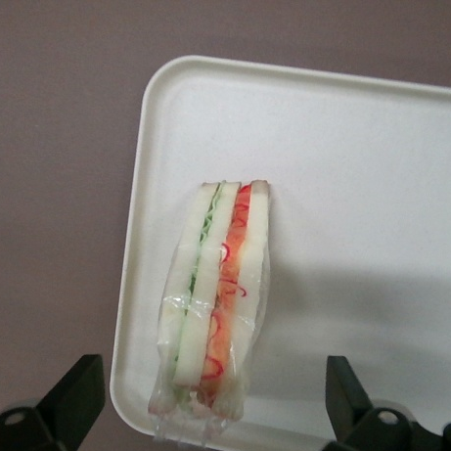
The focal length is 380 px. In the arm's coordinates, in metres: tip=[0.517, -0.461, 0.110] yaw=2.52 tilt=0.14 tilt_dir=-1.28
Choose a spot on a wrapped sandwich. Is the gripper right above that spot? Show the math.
Wrapped sandwich: pixel (213, 293)
Where the gripper would land: (225, 345)
Offset right in the picture: about -0.009 m
Offset up in the picture: about 0.021 m
Picture right, in the arm's axes = (cos(yaw), sin(yaw)) = (cos(2.52), sin(2.52)) = (-0.813, 0.582)
Picture up, in the arm's axes = (-sin(yaw), cos(yaw)) = (-0.582, -0.813)
Move = offset right * picture right + offset up * picture up = -0.009 * (-0.813, 0.582) + 0.021 * (-0.582, -0.813) = (-0.005, -0.022) m
New position = tip + move = (0.517, -0.461) + (-0.005, -0.022) = (0.512, -0.483) m
Length of the move = sqrt((-0.005)^2 + (-0.022)^2) = 0.023 m
Lined up (within 0.02 m)? 0.023 >= 0.02, so no
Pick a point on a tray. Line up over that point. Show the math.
Tray: pixel (400, 214)
Where the gripper would land: (225, 345)
Offset right in the picture: about 0.105 m
Offset up in the picture: about 0.060 m
Picture right, in the arm's axes = (cos(yaw), sin(yaw)) = (cos(2.52), sin(2.52)) = (-0.813, 0.582)
Picture up, in the arm's axes = (-sin(yaw), cos(yaw)) = (-0.582, -0.813)
Move = offset right * picture right + offset up * picture up = 0.105 * (-0.813, 0.582) + 0.060 * (-0.582, -0.813) = (-0.120, 0.012) m
New position = tip + move = (0.517, -0.461) + (-0.120, 0.012) = (0.397, -0.449) m
Length of the move = sqrt((-0.120)^2 + 0.012^2) = 0.121 m
Lined up already (within 0.02 m)? 0.121 >= 0.02, so no
